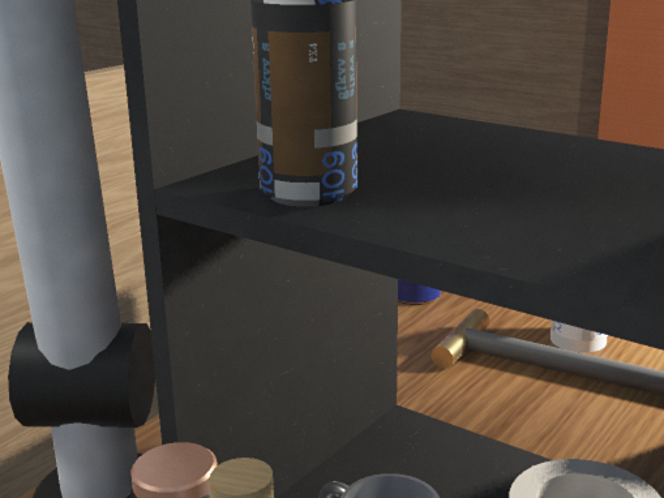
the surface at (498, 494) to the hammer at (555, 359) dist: 10.0 in
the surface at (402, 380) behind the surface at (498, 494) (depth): 8.6 in
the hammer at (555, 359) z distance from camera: 38.4 in
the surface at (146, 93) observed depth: 22.2 in
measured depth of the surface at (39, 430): 47.7 in
